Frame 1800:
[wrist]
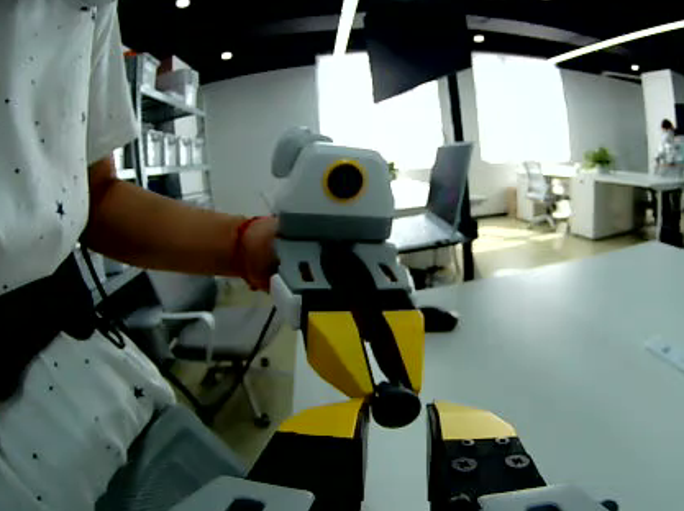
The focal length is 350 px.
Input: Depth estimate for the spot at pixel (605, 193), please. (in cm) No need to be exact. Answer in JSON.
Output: {"estimate_cm": 315}
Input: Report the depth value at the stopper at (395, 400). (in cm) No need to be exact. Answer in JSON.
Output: {"estimate_cm": 12}
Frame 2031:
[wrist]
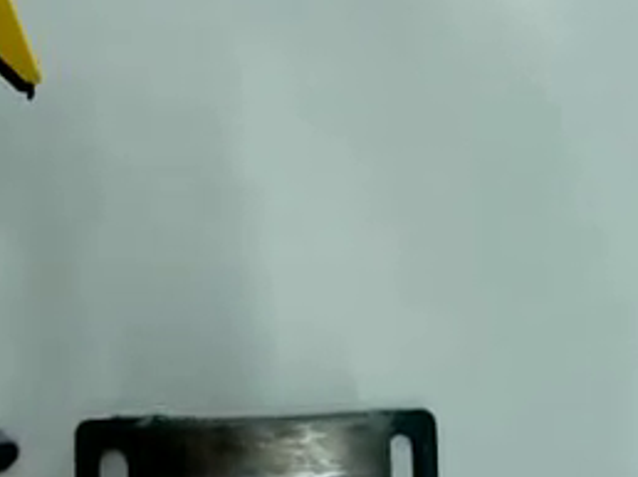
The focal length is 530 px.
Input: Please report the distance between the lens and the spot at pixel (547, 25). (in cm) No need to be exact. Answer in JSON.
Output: {"estimate_cm": 29}
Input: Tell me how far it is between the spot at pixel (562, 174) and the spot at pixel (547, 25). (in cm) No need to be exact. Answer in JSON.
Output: {"estimate_cm": 11}
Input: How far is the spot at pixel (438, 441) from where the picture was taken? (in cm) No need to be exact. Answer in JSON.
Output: {"estimate_cm": 20}
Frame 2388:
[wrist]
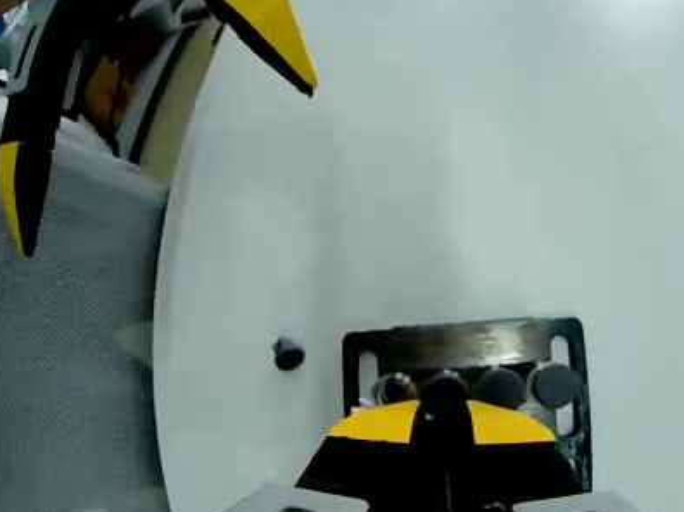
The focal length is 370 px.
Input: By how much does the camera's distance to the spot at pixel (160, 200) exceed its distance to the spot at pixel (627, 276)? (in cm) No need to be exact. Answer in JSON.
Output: {"estimate_cm": 13}
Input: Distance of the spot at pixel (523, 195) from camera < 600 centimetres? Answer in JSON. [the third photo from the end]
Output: {"estimate": true}
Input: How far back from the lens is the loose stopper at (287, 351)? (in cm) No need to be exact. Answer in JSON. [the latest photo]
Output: {"estimate_cm": 21}
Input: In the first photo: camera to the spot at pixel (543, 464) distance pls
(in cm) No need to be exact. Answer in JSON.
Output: {"estimate_cm": 29}
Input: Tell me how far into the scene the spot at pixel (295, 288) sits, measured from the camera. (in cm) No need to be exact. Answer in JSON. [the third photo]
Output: {"estimate_cm": 23}
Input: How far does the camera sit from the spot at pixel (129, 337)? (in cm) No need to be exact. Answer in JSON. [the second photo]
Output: {"estimate_cm": 19}
